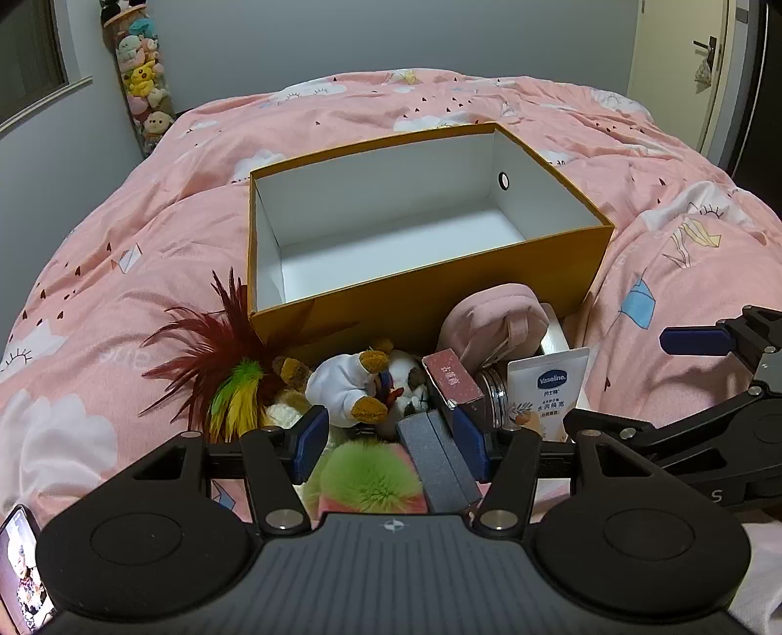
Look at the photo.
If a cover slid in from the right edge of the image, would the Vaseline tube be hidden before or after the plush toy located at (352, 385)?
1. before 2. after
1
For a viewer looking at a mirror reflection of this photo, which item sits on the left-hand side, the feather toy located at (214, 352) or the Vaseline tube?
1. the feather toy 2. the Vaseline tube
2
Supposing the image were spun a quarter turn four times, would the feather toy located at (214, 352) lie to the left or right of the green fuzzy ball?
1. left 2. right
1
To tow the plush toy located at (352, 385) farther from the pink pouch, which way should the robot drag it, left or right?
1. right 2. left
2
